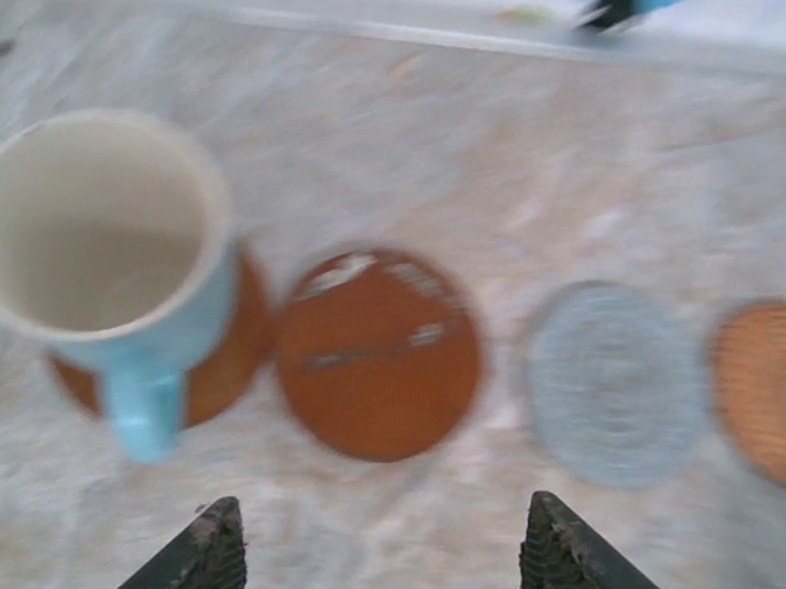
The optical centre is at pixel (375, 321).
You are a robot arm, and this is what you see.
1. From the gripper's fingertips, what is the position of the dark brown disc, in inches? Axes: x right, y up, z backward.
(0.0, 0.7, -8.0)
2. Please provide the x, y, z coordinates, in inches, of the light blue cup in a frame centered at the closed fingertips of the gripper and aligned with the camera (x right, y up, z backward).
(-4.8, 2.4, -6.3)
